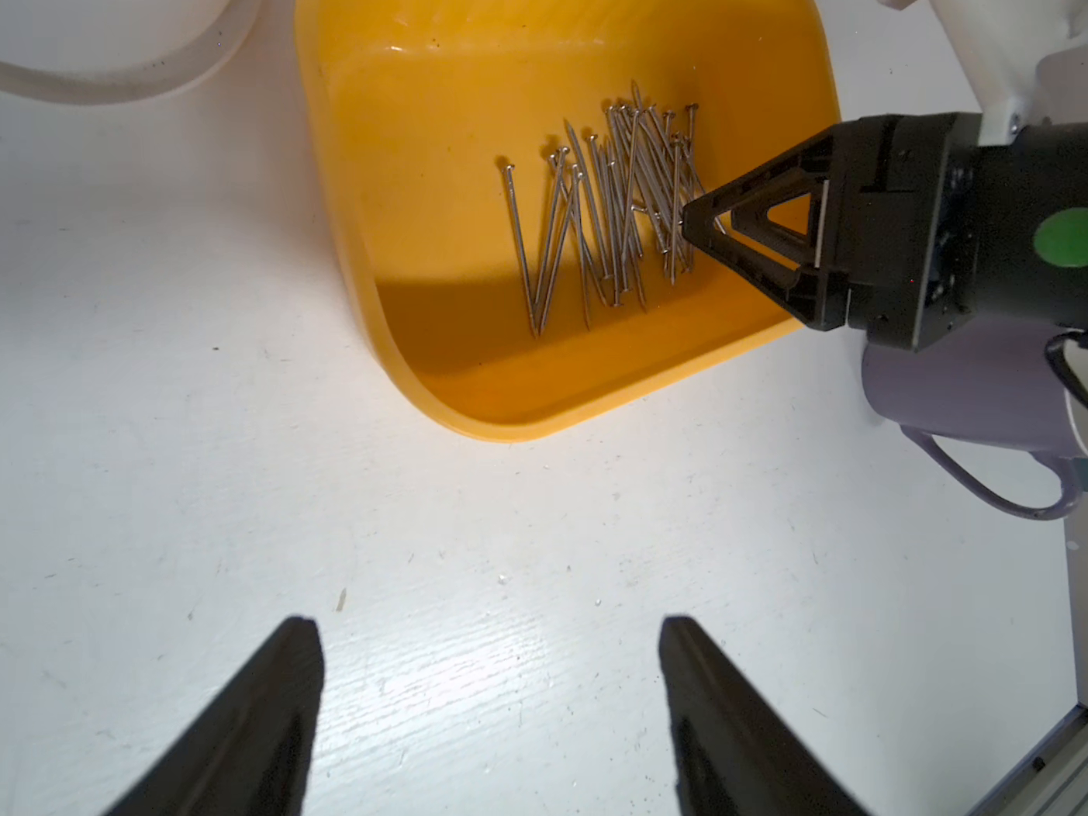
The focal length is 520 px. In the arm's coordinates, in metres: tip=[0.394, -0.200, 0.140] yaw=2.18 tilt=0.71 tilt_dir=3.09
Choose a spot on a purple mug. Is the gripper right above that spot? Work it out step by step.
Purple mug: at (977, 390)
Spot straight below the gripper: (348, 503)
Gap right in the picture ≈ 0.347 m
Gap up in the picture ≈ 0.040 m
Picture right, in the arm's axes = (cos(yaw), sin(yaw)) = (cos(2.18), sin(2.18)) = (-0.572, 0.820)
Picture up, in the arm's axes = (-sin(yaw), cos(yaw)) = (-0.820, -0.572)
Move = gap right · picture right + gap up · picture up = 0.347 · (-0.572, 0.820) + 0.040 · (-0.820, -0.572) = (-0.231, 0.262) m
New position = tip + move = (0.394, -0.200) + (-0.231, 0.262) = (0.163, 0.062) m
Length of the move = √((-0.231)² + 0.262²) = 0.349 m
Lined up (within 0.02 m)? 0.349 ≥ 0.02, so no
